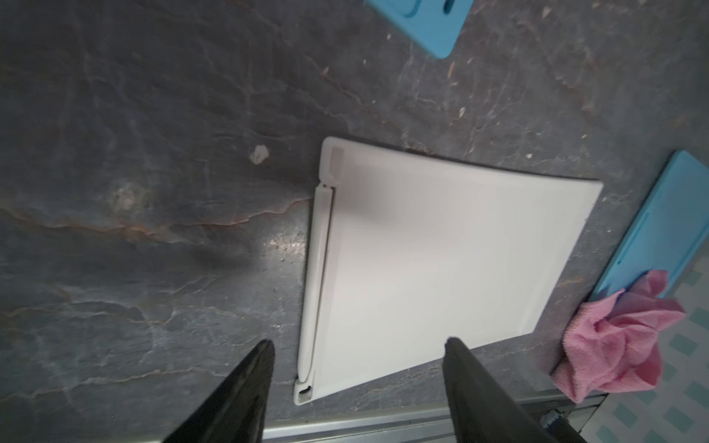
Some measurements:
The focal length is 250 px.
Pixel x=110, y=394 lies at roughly 116 mm from the camera.
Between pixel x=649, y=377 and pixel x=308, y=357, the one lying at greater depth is pixel x=649, y=377.
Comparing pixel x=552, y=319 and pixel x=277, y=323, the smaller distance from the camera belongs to pixel x=277, y=323.
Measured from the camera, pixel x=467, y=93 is 133 mm away.
